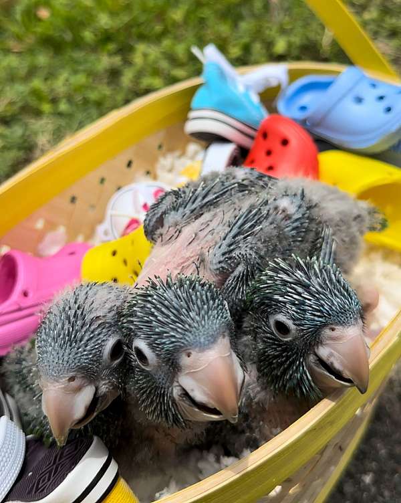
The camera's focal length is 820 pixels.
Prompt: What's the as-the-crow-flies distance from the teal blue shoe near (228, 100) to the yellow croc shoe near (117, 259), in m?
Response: ~0.089 metres

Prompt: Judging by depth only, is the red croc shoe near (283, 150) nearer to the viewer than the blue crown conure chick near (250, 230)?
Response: Nope

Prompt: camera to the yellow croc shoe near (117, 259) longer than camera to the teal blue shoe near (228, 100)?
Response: Nope

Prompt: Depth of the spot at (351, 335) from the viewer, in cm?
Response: ~21.7 centimetres

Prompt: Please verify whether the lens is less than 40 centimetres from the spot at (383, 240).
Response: Yep

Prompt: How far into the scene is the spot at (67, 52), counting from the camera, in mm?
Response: ~427 millimetres

